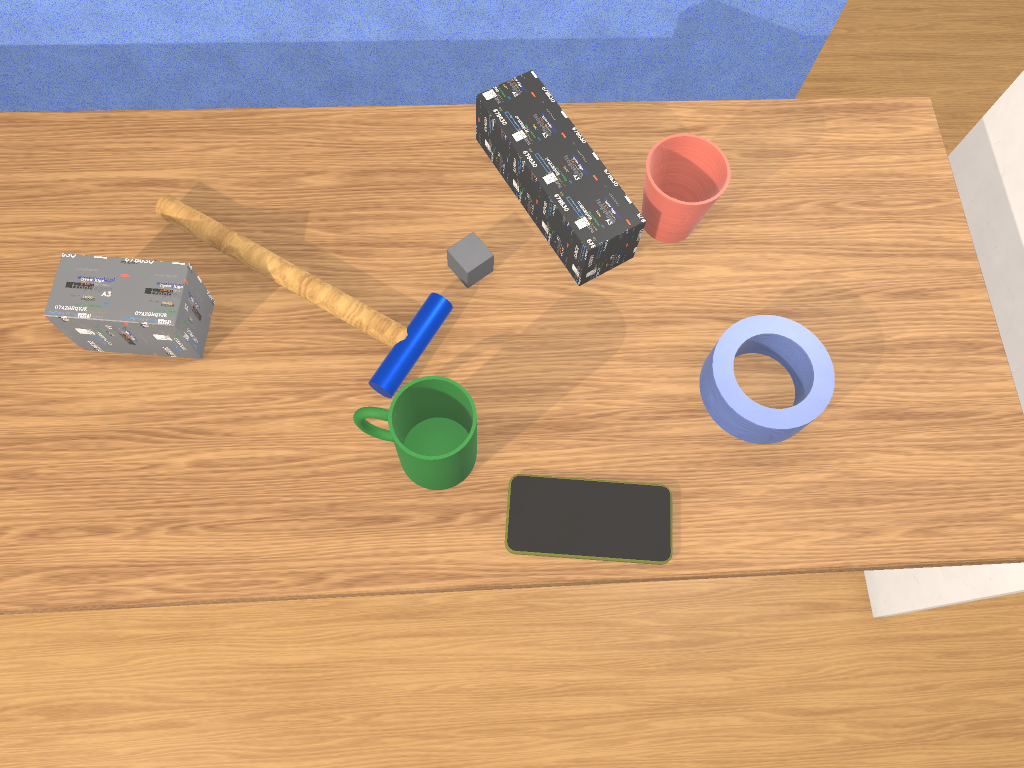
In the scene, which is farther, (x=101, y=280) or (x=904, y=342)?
(x=904, y=342)

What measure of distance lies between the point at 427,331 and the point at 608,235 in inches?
7.73

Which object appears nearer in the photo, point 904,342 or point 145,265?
point 145,265

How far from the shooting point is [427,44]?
3.875ft

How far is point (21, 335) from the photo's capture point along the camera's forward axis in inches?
30.92

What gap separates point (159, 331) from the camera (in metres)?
0.726

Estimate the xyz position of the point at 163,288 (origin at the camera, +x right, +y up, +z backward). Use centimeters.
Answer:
(-31.3, 8.6, -72.4)

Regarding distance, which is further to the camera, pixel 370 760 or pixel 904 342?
pixel 370 760

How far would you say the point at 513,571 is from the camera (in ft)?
2.376

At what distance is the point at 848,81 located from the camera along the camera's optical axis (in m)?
1.707

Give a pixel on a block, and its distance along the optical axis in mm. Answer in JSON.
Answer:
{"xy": [470, 260], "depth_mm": 797}

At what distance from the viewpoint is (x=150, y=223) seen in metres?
0.835

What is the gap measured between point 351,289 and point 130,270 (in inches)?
7.98

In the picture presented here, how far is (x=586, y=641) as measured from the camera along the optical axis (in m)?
1.281

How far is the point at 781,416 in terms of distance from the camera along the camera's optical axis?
0.736 metres

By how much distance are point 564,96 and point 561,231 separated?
59.4 cm

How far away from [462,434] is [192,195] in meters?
0.389

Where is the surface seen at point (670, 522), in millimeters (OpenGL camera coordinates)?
(145, -127, -738)
